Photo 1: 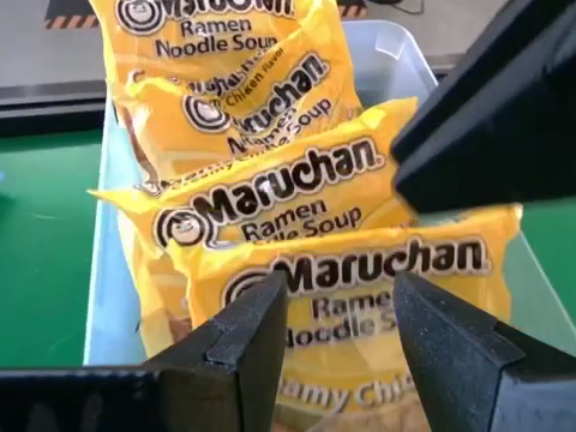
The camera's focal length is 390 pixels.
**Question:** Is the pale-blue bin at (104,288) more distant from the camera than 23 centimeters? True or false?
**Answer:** false

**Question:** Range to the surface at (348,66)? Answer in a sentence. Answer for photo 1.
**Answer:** Seen from the camera, the surface at (348,66) lies at a depth of 20.8 centimeters.

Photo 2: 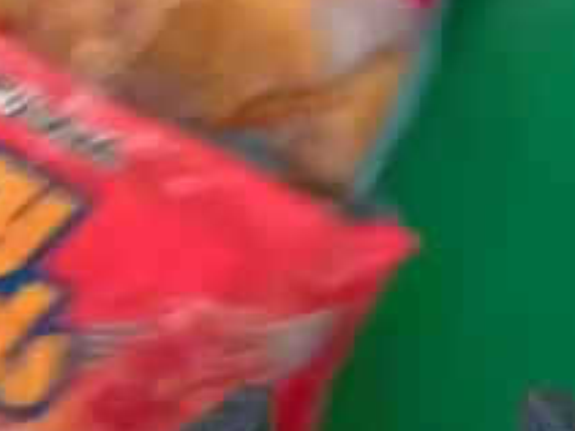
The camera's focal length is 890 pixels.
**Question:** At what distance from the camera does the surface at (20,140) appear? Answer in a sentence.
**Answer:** Relative to the camera, the surface at (20,140) sits at a depth of 17.4 centimeters.

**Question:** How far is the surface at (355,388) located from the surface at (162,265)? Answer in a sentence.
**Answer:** As the crow flies, the surface at (355,388) to the surface at (162,265) is 6.1 centimeters.

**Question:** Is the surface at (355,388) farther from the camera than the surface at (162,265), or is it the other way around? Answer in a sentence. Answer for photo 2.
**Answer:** Of the two, the surface at (355,388) and the surface at (162,265), the farther is the surface at (355,388).

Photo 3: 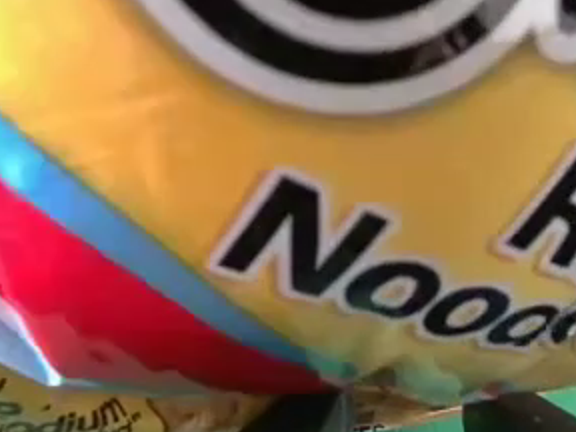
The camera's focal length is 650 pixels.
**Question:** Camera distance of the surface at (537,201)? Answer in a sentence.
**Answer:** The estimated depth of the surface at (537,201) from the camera is 5.6 centimeters.

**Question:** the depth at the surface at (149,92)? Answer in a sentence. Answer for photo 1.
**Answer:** Along the camera's viewing axis, the surface at (149,92) is 17.6 centimeters out.

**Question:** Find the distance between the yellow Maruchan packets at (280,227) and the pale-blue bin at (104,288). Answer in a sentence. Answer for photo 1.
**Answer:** A string stretched from the yellow Maruchan packets at (280,227) to the pale-blue bin at (104,288) would measure 7.7 centimeters.

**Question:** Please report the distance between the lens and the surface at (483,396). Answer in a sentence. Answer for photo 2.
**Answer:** Looking through the camera, the surface at (483,396) is about 19.8 centimeters away.

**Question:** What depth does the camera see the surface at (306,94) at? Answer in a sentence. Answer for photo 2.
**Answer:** The surface at (306,94) has a depth from the camera of 18.7 centimeters.

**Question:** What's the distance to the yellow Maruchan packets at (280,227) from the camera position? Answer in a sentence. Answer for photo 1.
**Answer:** The picture puts the yellow Maruchan packets at (280,227) at a depth of 15.6 centimeters.

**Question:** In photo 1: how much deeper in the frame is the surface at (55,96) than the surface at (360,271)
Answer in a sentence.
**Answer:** From the viewpoint, the surface at (55,96) is farther than the surface at (360,271) by approximately 15.2 centimeters.

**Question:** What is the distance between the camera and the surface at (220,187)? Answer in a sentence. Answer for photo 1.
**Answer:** The surface at (220,187) sits 15.3 centimeters from the camera.

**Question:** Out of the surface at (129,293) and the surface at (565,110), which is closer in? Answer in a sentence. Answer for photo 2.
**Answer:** Looking at the surface at (129,293) and the surface at (565,110), what sits nearer the lens is the surface at (129,293).

